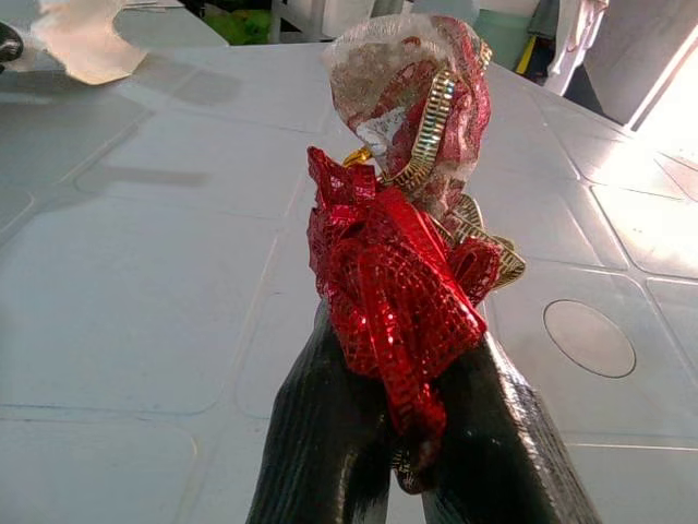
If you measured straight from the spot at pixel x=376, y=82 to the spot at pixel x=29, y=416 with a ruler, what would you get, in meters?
0.131

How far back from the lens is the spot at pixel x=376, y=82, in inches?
3.8

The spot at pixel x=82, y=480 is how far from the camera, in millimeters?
117

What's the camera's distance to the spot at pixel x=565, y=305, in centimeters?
22.4

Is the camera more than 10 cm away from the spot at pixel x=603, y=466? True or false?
True

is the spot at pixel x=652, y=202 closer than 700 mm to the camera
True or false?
True

